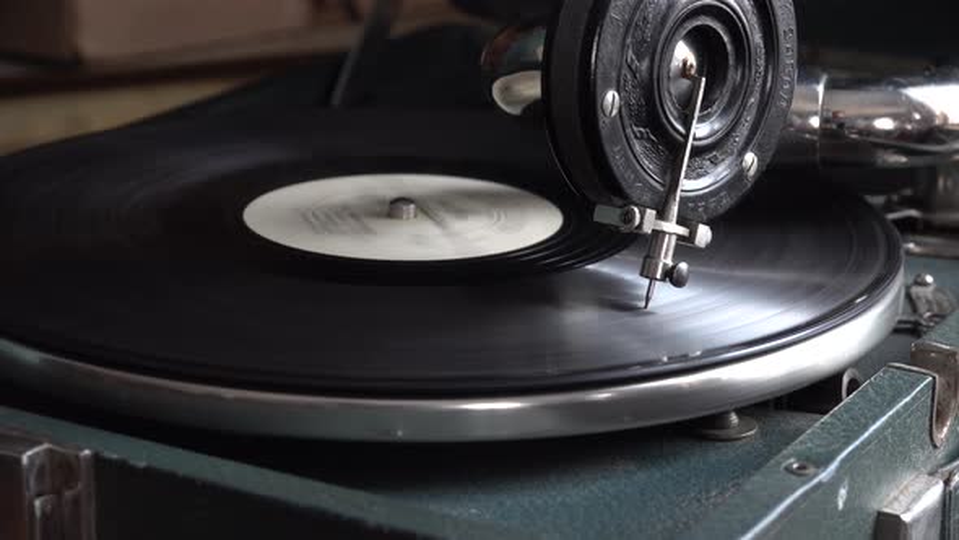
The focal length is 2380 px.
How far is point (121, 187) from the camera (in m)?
0.629
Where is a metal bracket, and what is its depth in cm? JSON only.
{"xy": [654, 223], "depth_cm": 53.8}
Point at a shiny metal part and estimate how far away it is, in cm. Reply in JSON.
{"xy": [672, 204], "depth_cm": 54.0}
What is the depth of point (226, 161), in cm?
67.4
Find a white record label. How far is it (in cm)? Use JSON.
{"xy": [403, 217], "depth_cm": 62.2}
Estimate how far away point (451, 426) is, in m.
0.499
